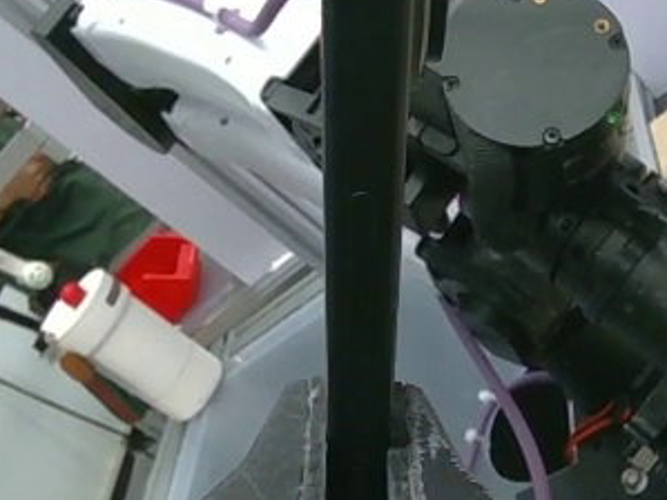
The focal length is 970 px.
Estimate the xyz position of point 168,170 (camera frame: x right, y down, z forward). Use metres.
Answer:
(-0.178, -0.085, 1.063)

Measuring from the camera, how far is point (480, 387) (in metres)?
0.646

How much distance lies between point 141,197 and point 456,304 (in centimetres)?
66.7

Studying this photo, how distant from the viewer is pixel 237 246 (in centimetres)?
114.9

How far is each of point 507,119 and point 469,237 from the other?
179mm

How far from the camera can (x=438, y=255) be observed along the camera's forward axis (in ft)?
1.565

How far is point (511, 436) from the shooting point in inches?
22.99

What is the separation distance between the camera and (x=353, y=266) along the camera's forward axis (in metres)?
0.095

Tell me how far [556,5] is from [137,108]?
0.325 meters

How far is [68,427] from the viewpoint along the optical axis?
10.432ft

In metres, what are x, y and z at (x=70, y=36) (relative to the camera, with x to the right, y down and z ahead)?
(-0.142, -0.114, 0.532)

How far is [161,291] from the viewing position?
136.0 cm

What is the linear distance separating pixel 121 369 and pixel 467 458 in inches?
17.24

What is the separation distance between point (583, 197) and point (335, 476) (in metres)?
0.246

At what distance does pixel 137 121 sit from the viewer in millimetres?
575

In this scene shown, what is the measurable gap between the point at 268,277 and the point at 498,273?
0.713m

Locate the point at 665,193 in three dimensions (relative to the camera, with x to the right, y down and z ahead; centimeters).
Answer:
(12.0, -2.0, 34.6)

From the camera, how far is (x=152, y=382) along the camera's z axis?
0.954m
